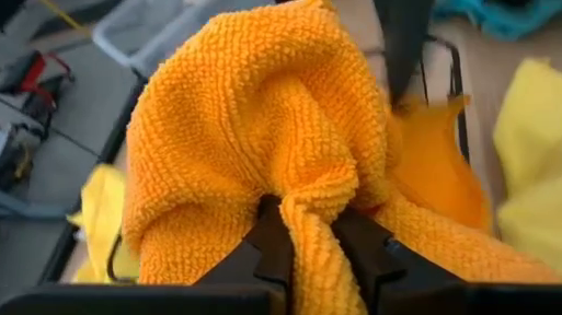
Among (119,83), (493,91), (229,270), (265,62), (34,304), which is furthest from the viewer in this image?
(119,83)

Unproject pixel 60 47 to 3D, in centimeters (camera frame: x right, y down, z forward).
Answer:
(-228.6, -114.2, 359.7)

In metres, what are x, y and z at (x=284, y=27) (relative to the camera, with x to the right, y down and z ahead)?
(0.001, -0.033, 0.091)

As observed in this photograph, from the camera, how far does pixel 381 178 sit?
9.9cm

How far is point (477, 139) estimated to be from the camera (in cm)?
37.0

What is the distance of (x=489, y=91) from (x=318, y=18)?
0.378m

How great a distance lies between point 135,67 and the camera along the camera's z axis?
1.460ft

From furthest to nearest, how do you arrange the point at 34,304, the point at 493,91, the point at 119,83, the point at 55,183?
1. the point at 119,83
2. the point at 55,183
3. the point at 493,91
4. the point at 34,304

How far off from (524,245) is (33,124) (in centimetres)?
311.4

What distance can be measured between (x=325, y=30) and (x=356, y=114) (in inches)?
0.92

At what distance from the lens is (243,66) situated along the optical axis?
0.089 meters

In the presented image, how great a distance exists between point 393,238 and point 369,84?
4.2 centimetres

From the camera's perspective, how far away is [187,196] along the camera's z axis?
0.305 feet

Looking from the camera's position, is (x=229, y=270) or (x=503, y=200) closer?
(x=229, y=270)

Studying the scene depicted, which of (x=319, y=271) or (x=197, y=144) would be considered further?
(x=197, y=144)

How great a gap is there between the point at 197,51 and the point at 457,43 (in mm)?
455

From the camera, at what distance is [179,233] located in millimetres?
96

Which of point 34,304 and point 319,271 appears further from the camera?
point 319,271

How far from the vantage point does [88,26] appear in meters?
3.630

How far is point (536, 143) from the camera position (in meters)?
0.329

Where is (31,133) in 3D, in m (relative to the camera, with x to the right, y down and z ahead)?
(-1.881, -0.177, 2.610)

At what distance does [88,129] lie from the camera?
2445 mm

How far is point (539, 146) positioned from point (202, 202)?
0.346m
